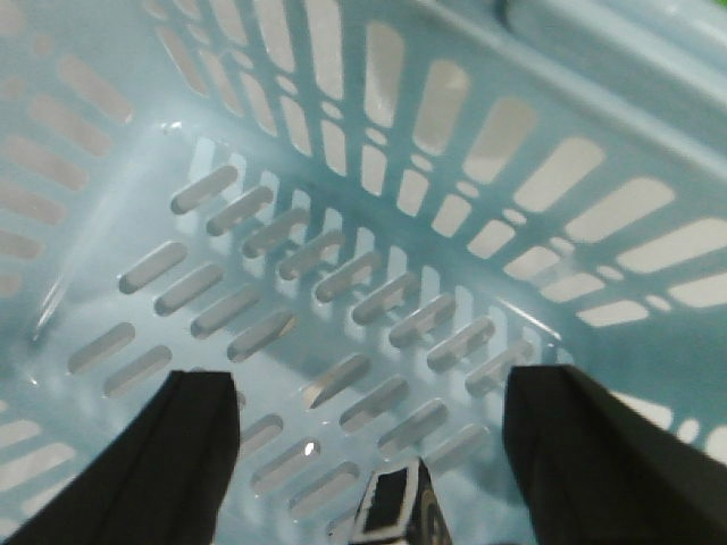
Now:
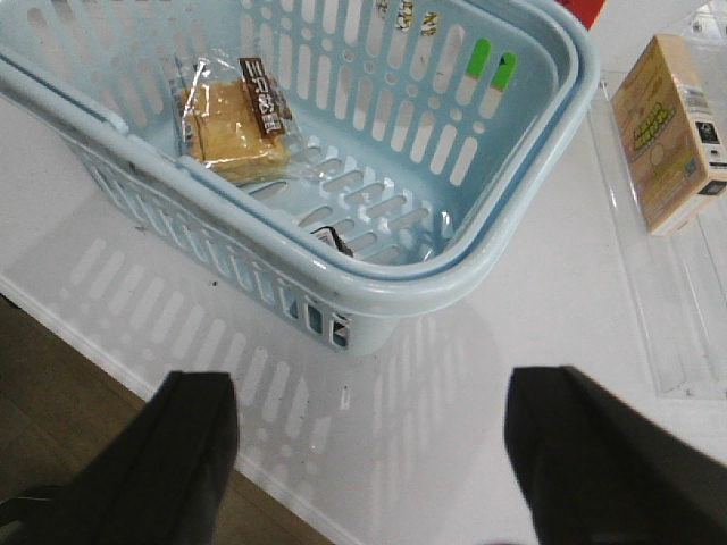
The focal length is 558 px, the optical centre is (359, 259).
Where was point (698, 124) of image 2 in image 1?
out of view
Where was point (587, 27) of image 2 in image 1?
out of view
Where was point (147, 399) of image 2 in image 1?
out of view
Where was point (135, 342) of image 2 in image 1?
out of view
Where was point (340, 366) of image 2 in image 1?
out of view
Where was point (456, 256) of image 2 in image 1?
out of view
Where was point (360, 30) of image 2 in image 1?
[400, 114]
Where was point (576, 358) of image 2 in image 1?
out of view
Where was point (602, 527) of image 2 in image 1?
on the gripper
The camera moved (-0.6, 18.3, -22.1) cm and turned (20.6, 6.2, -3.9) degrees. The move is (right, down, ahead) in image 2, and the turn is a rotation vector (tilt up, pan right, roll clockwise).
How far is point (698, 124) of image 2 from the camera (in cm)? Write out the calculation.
Match in image 1: out of view, so can't triangulate
Depth by eye ≈ 43.2 cm
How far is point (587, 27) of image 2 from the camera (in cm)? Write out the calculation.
Match in image 1: out of view, so can't triangulate
Depth by eye ≈ 46.8 cm
